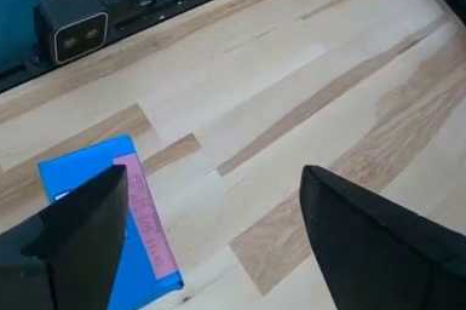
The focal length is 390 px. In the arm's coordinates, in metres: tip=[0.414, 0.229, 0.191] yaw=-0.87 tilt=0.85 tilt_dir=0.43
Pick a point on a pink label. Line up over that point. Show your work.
Pink label: at (139, 194)
Where the gripper would land: (158, 225)
Error right in the image ~ -0.009 m
Error up in the image ~ 0.013 m
Image right, in the arm's axes = (cos(yaw), sin(yaw)) = (cos(-0.87), sin(-0.87)) = (0.645, -0.764)
Image up, in the arm's axes = (-sin(yaw), cos(yaw)) = (0.764, 0.645)
Move = error right * image right + error up * image up = -0.009 * (0.645, -0.764) + 0.013 * (0.764, 0.645) = (0.004, 0.015) m
Goal = tip + move = (0.414, 0.229) + (0.004, 0.015) = (0.418, 0.244) m
Distance to move = sqrt(0.004**2 + 0.015**2) = 0.016 m
Already lined up (within 0.02 m)? 0.016 < 0.02, so yes
